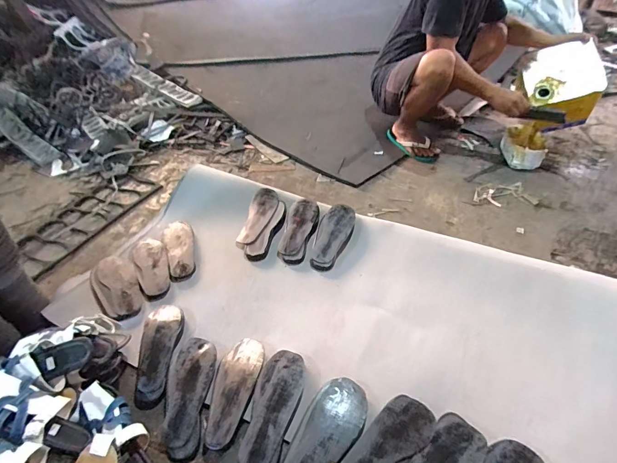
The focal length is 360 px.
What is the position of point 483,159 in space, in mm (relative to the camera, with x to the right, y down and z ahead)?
(714, -293, 1476)

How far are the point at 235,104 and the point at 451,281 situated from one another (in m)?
1.281

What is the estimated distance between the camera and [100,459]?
611 millimetres

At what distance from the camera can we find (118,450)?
645 millimetres

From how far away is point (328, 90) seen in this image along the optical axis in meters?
1.748

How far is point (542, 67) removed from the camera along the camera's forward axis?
1366mm

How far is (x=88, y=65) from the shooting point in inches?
68.18

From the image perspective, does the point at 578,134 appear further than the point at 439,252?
Yes

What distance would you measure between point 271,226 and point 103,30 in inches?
60.41

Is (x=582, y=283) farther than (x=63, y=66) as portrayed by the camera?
No

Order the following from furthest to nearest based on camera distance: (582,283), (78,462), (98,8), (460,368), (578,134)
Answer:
(98,8) > (578,134) > (582,283) > (460,368) > (78,462)

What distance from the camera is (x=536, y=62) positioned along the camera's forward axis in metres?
1.388

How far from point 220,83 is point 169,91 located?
252 mm

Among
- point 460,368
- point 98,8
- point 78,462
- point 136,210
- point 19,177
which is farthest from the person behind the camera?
point 98,8

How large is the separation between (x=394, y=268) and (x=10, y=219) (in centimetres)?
138.4

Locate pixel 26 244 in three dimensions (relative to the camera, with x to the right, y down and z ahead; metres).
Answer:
(-0.999, 0.048, 1.236)

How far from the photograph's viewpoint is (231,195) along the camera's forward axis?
126.0 cm

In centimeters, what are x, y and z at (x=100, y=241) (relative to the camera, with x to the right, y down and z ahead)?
(-70.0, 3.3, 117.8)

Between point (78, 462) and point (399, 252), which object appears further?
point (399, 252)

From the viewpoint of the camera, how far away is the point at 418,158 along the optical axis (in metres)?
1.486

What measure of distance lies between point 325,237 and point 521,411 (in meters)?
0.630

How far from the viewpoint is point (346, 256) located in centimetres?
107.0

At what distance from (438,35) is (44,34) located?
183.5 centimetres
